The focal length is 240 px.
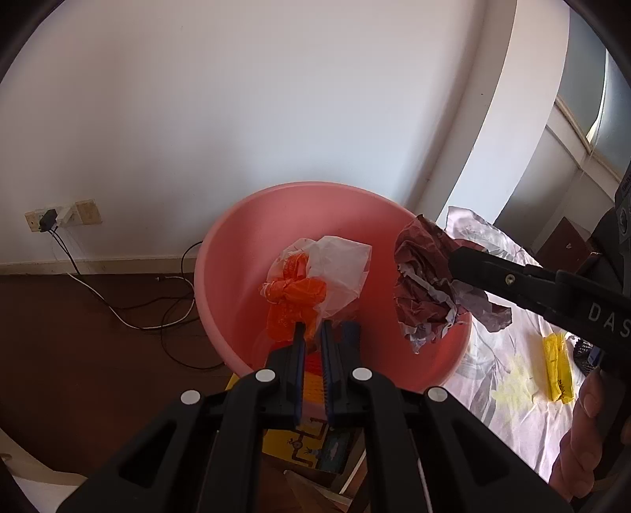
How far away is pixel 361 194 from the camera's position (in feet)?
0.82

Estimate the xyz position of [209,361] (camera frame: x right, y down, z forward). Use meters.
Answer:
(-0.286, 0.260, 0.590)

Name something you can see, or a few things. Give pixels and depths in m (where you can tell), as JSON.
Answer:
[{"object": "yellow wrapper", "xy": [558, 367]}, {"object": "wall socket", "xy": [63, 219]}, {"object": "yellow box", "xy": [308, 446], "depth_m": 0.270}, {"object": "pink plastic basin", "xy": [237, 244], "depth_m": 0.208}]

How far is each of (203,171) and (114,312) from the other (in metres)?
0.56

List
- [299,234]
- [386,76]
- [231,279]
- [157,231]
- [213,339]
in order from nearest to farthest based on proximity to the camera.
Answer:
[213,339]
[231,279]
[299,234]
[386,76]
[157,231]

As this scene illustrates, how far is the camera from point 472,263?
0.10 m

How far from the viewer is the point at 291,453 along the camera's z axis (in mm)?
260

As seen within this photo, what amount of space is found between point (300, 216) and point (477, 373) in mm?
237

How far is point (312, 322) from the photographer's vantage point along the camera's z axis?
12.1cm

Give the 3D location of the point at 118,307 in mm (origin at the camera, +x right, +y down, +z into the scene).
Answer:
(-652, 136, 610)

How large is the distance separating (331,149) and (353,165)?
74 millimetres

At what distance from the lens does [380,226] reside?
0.850ft

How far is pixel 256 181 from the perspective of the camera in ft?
1.87

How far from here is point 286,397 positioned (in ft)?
0.24

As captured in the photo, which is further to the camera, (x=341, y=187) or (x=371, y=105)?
(x=371, y=105)

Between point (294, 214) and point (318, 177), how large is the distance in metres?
0.38

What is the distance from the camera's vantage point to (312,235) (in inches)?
10.92
